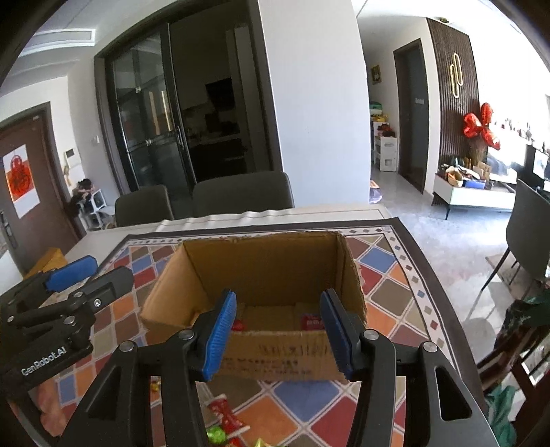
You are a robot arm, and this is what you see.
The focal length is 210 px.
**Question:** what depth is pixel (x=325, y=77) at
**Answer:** It's roughly 39.3 in from the lens.

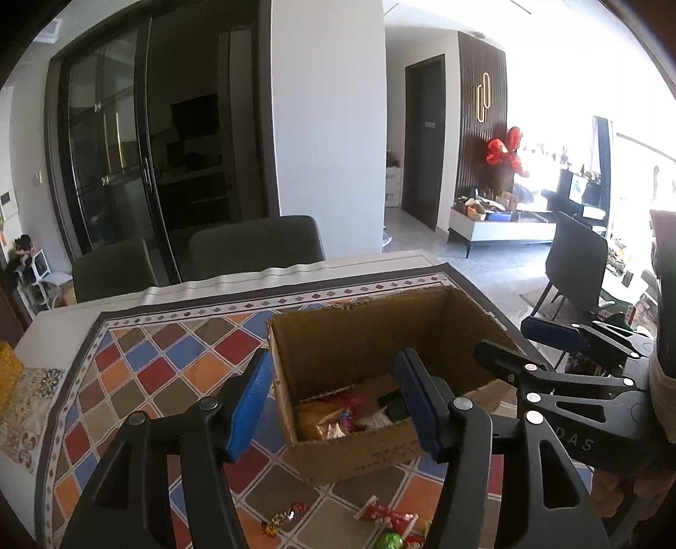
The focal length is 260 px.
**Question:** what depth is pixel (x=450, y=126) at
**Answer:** It's roughly 81.2 in from the lens.

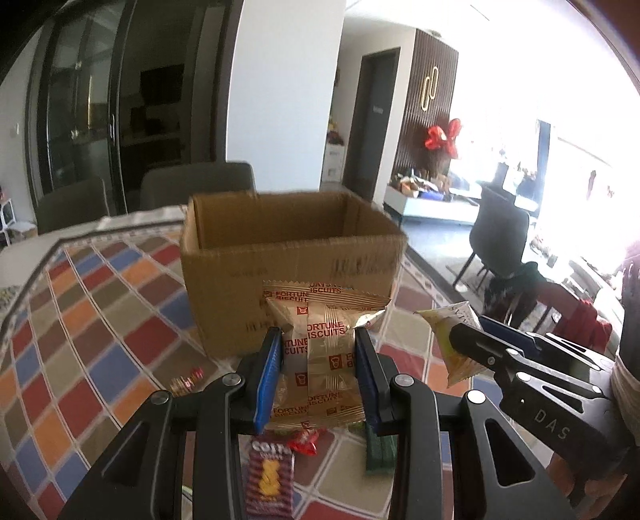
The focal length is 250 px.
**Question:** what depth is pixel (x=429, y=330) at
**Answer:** It's roughly 13.9 in from the lens.

